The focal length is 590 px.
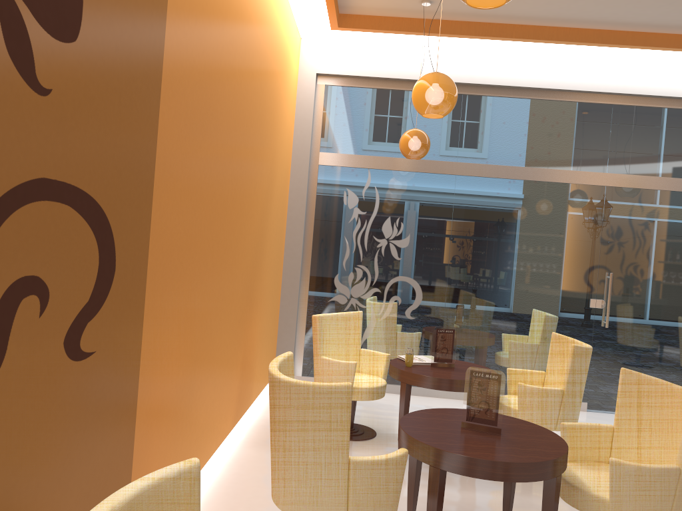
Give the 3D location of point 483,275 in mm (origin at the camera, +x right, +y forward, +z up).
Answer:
(1590, 6573, -219)

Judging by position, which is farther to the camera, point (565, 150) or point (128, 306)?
point (565, 150)

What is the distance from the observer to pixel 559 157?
21.4 ft

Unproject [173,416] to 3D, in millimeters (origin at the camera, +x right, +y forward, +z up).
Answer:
(-886, 3124, -851)

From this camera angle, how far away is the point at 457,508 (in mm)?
3763

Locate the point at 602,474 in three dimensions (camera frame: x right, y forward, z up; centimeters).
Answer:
(144, 326, -121)

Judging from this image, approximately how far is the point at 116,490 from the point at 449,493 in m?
2.35

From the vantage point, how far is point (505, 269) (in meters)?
6.56

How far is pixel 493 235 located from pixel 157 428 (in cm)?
462

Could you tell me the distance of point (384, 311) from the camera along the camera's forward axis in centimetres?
663

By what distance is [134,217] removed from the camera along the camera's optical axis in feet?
7.90

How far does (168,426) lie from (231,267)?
1.37m

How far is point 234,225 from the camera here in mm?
4151

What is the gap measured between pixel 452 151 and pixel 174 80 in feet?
14.3

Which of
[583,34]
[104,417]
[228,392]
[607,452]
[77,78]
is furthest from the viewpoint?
[583,34]

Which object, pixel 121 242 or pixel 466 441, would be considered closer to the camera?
pixel 121 242

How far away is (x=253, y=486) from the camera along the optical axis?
3.85 m

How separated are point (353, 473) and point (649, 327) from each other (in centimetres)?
512

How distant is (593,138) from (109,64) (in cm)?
572

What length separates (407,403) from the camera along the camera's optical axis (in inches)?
181

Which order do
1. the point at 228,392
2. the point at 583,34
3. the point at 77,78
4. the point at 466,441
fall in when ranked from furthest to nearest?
1. the point at 583,34
2. the point at 228,392
3. the point at 466,441
4. the point at 77,78

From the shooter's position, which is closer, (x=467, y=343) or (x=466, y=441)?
(x=466, y=441)

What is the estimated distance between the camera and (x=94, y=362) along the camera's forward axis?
2.16 m
